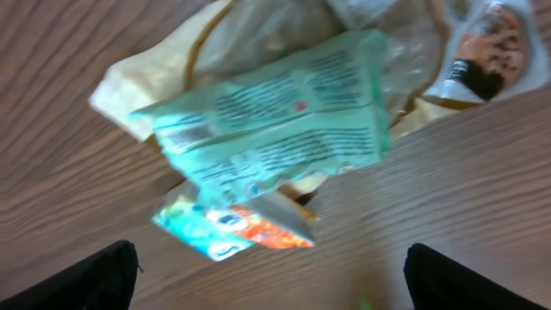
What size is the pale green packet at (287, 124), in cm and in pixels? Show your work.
Real size ≈ 11.2 cm
Endpoints: (175, 167), (379, 90)
Size in pixels = √((379 - 175)² + (167 - 90)²) = 218 px
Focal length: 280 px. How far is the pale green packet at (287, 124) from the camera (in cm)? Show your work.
Depth = focal length · real size / size in pixels = 280 · 11.2 / 218 = 14.4 cm
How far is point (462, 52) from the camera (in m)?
0.134
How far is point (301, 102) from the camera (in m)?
0.130
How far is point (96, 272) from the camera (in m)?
0.074
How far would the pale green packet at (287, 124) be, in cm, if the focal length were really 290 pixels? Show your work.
Depth = focal length · real size / size in pixels = 290 · 11.2 / 218 = 14.9 cm
